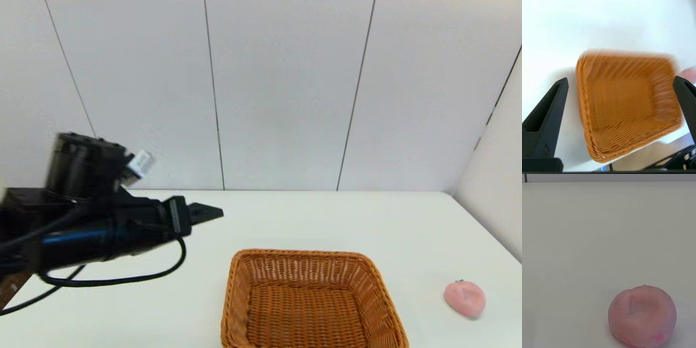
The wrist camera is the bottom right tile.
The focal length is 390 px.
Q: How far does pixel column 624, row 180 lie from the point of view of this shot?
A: 669 mm
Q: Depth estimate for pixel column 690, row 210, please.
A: 589 mm
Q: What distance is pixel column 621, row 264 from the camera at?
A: 461 mm
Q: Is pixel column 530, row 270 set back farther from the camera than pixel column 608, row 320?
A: Yes
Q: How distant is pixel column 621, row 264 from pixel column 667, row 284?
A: 61 mm
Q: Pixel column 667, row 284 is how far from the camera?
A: 431 mm
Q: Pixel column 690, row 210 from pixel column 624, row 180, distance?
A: 137 mm
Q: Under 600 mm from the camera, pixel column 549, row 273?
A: Yes
